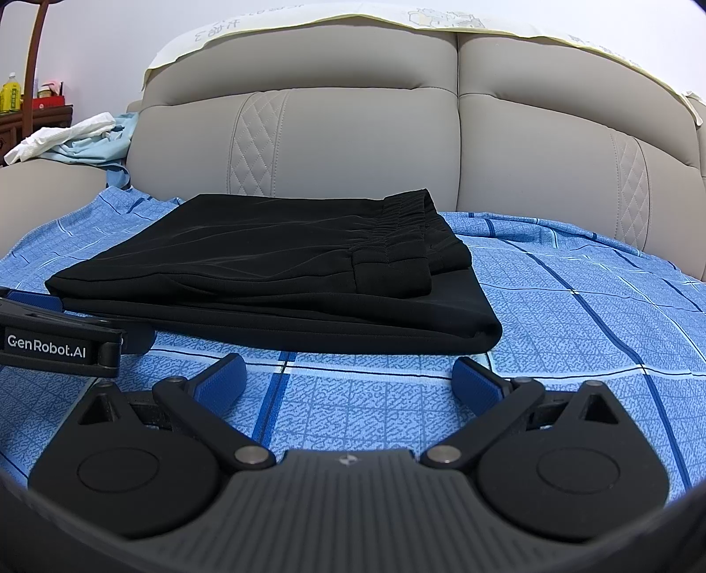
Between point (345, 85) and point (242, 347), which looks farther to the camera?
point (345, 85)

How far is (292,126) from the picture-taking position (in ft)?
1.58

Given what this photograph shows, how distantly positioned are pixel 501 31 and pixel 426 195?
453 mm

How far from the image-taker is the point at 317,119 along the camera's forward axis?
0.48 m

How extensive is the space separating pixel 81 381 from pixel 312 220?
0.800ft

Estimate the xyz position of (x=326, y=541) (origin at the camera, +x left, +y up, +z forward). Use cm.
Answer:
(0.3, -3.7, 3.6)

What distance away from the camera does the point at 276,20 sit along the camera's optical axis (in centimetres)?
48.1

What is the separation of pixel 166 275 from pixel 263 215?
0.17m

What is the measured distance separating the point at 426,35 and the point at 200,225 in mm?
510

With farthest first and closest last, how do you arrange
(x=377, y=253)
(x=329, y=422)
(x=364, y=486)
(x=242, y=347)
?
(x=377, y=253) > (x=242, y=347) > (x=329, y=422) > (x=364, y=486)

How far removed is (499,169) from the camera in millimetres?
458

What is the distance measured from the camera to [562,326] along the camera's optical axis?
181 mm

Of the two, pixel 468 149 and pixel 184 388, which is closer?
pixel 184 388

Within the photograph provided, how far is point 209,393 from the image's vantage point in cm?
9.6

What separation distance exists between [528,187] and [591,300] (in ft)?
0.97

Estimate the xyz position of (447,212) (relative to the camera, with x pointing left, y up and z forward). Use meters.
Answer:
(-0.146, 0.099, 0.467)

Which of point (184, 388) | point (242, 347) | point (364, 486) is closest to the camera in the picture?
point (364, 486)

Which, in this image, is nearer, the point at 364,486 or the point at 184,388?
the point at 364,486

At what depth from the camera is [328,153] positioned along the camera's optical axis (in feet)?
1.57

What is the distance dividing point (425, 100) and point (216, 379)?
0.53 m

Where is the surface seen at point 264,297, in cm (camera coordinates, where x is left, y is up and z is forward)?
(4.7, -1.0, 17.9)

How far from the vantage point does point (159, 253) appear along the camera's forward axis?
0.23m

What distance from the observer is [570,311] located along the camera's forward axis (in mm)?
199
